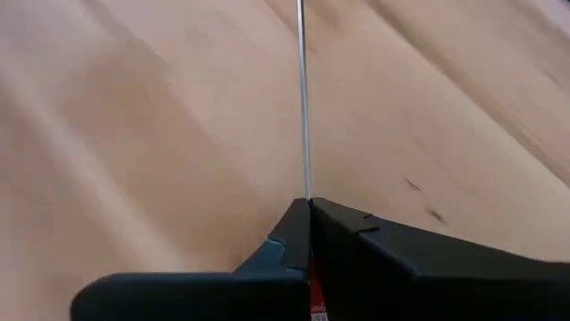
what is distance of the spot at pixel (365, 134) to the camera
The camera is 0.12 m from the spot at pixel (365, 134).
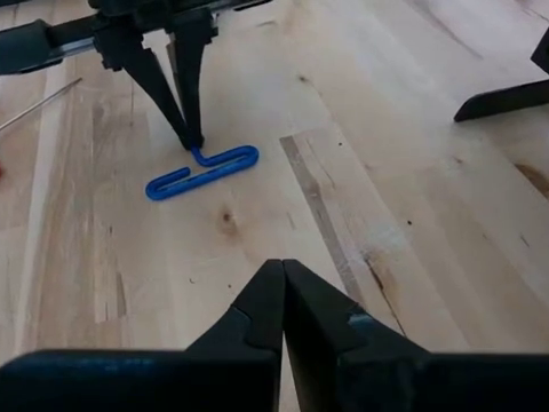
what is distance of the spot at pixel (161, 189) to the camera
The camera is 0.24 m from the spot at pixel (161, 189).
